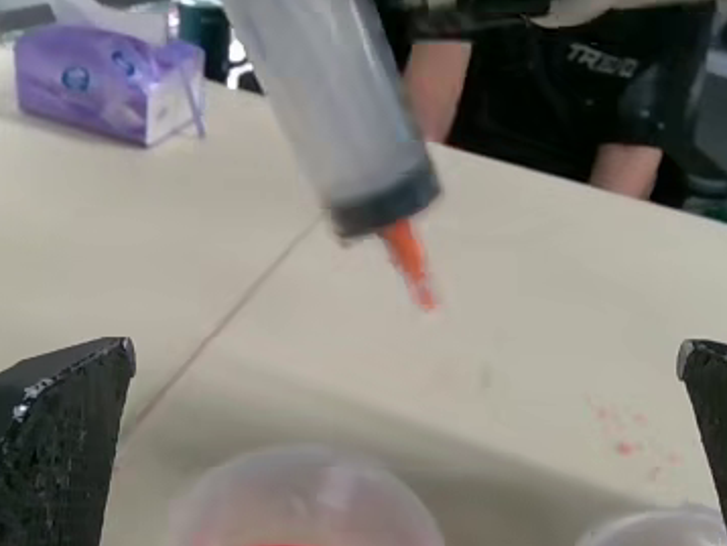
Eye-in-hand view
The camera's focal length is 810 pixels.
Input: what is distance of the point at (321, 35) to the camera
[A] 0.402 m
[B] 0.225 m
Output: B
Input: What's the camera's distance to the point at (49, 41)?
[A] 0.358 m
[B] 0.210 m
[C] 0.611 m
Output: C
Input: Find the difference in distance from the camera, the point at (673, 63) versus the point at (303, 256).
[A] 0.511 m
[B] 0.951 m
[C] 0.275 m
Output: A
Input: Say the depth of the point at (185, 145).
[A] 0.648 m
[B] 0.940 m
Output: A
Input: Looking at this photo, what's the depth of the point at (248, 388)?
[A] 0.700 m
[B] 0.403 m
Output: B
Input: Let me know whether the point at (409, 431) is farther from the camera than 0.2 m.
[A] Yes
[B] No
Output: A
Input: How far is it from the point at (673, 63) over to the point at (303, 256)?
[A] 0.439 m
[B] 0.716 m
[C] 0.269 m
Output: B
